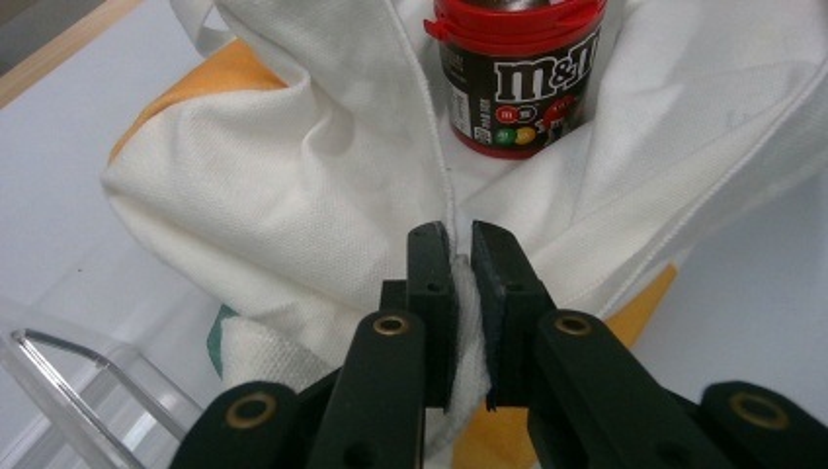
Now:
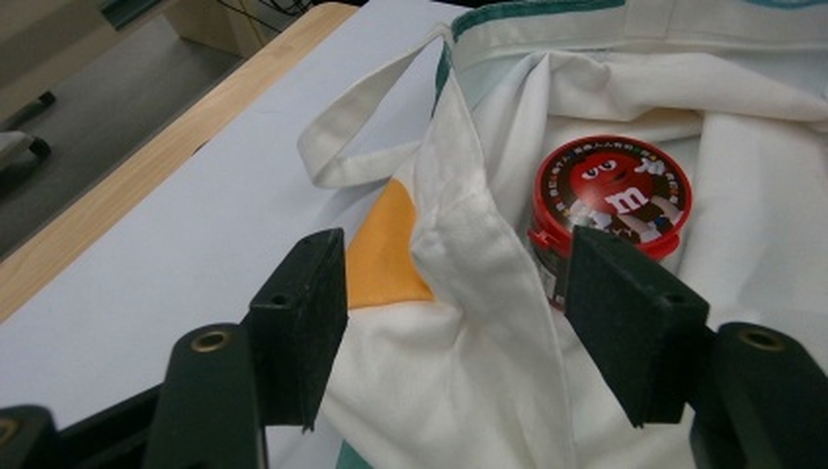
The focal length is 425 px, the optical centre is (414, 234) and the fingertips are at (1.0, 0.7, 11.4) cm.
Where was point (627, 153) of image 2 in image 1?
out of view
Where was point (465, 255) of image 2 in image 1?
out of view
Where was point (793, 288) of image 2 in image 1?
[733, 48]
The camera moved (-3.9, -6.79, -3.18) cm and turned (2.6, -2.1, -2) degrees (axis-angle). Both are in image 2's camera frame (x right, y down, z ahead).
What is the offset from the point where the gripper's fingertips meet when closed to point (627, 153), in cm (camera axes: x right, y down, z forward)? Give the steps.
In image 1: out of view, so can't triangulate
Depth: about 19.0 cm
Right of the camera = (x - centre x) * depth / focal length = (627 - 414) * 19.0 / 425 = 9.5 cm
Down from the camera = (y - centre y) * depth / focal length = (153 - 234) * 19.0 / 425 = -3.6 cm
From the fingertips = (right, down, depth) - fingertips = (9.5, -3.6, 19.0) - (1.0, 0.7, 11.4) = (8.5, -4.3, 7.6) cm
Between the fingers? no
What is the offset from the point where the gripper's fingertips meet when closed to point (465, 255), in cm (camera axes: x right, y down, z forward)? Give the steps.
In image 1: out of view, so can't triangulate
Depth: about 13.8 cm
Right of the camera = (x - centre x) * depth / focal length = (465 - 414) * 13.8 / 425 = 1.7 cm
Down from the camera = (y - centre y) * depth / focal length = (255 - 234) * 13.8 / 425 = 0.7 cm
From the fingertips = (right, down, depth) - fingertips = (1.7, 0.7, 13.8) - (1.0, 0.7, 11.4) = (0.7, 0.0, 2.4) cm
Between the fingers? no
